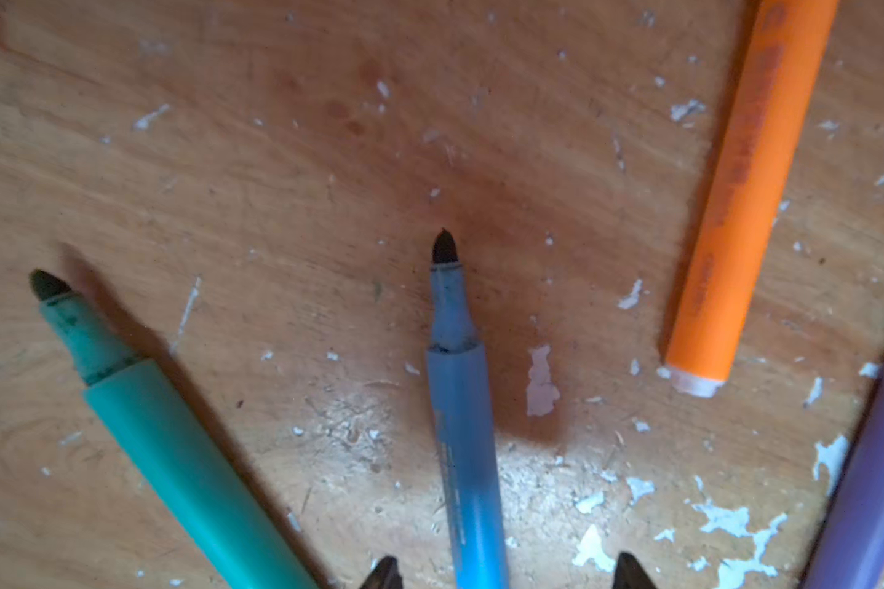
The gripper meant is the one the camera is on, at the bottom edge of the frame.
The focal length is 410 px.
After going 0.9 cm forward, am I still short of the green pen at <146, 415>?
yes

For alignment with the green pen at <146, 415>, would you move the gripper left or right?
The green pen at <146, 415> is positioned to the gripper's left.

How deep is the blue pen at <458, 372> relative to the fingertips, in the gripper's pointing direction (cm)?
Along the gripper's pointing direction, the blue pen at <458, 372> lies ahead of the fingertips by 2.3 cm.

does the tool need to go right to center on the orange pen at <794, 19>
yes

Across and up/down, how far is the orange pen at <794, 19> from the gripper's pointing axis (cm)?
To line the gripper up with the orange pen at <794, 19> in its own frame, it should move 6.4 cm right and 10.6 cm up.

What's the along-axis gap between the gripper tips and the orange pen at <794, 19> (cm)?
The gripper's remaining advance to be level with the orange pen at <794, 19> is 4.6 cm.

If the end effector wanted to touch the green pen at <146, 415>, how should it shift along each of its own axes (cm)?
Measured from the fingertips in the gripper's own frame, the green pen at <146, 415> lies 8.3 cm left, 2.9 cm up and 2.0 cm forward.

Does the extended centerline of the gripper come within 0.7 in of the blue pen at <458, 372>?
no

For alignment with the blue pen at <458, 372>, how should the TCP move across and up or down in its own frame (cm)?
The sideways and vertical offset from the gripper's axis to the blue pen at <458, 372> is 0.8 cm left and 3.8 cm up.

